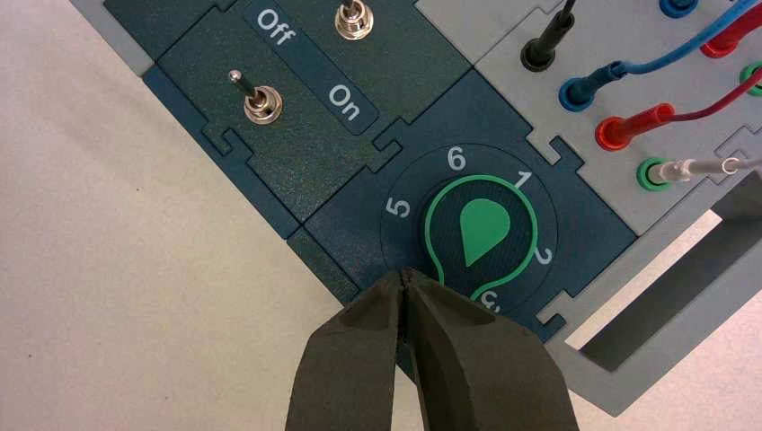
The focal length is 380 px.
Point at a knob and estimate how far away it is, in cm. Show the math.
Location: (482, 230)
Edge pixels: (453, 181), (506, 282)
Span in pixels = √((506 - 453)² + (282 - 181)²) = 114 px
Physical span ≈ 4.1 cm
Distance = focal length · physical span / span in pixels = 380 · 4.1 / 114 = 13.7 cm
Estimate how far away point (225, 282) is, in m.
0.252
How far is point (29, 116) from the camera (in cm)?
26.3
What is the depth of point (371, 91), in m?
0.163
